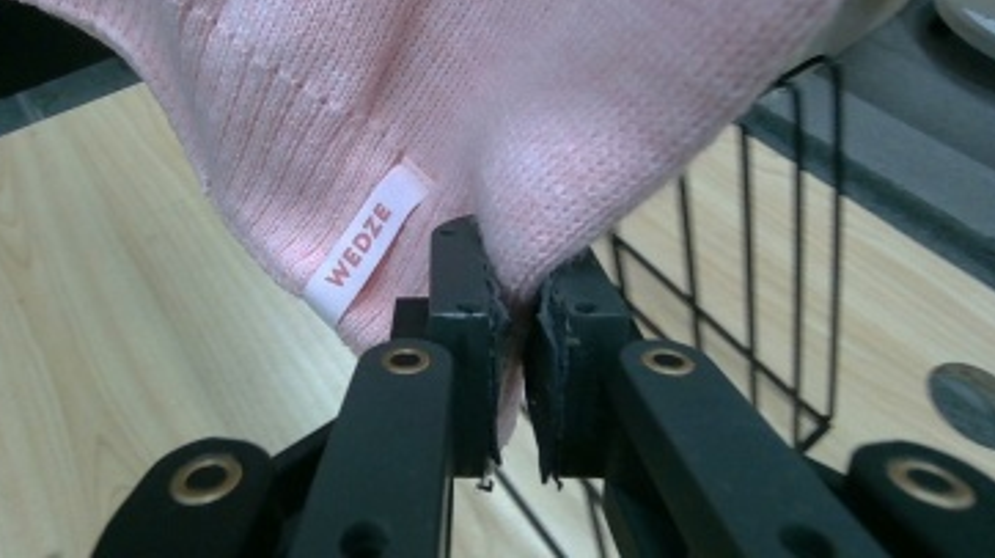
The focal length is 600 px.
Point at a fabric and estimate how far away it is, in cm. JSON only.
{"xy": [529, 42], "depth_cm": 10.1}
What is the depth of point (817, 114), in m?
1.339
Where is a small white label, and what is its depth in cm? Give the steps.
Location: (350, 262)
Endpoints: (348, 230), (384, 255)
Apparent size = sqrt((384 - 348)^2 + (255 - 230)^2) = 44 px
Real size ≈ 1.1 cm
Distance from the camera = focal length * real size / apparent size = 600 * 1.1 / 44 = 15.0 cm
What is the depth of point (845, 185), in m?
1.213
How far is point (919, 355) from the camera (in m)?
0.343
